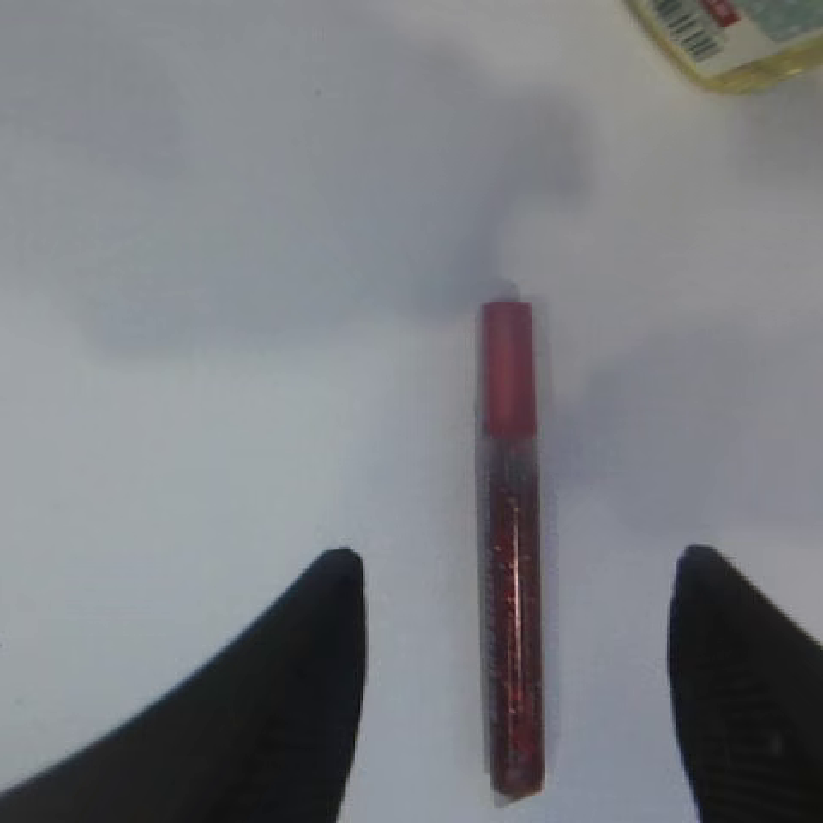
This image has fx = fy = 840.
Q1. If columns are counted from the image's right edge, is the red glitter glue tube located at (508, 549)'s column number minus the yellow oil bottle located at (779, 26)'s negative or positive? Format: JSON
A1. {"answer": "positive"}

Q2. Sweeping your gaze up the frame from its lower edge, which would you notice first, the yellow oil bottle located at (779, 26) or the red glitter glue tube located at (508, 549)? Format: JSON
A2. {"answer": "the red glitter glue tube"}

Q3. Does a push to the left in the image carry the yellow oil bottle located at (779, 26) toward or away from the red glitter glue tube located at (508, 549)? Format: JSON
A3. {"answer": "toward"}

